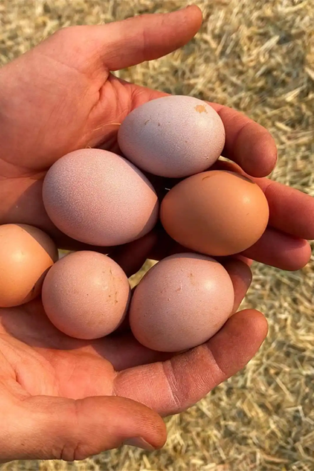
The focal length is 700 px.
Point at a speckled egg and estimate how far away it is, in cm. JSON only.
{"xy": [99, 198], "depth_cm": 33.4}
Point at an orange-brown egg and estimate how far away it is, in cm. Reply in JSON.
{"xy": [216, 213], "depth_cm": 32.5}
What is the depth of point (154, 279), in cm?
33.6
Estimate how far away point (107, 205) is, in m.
0.34
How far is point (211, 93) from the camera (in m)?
0.46
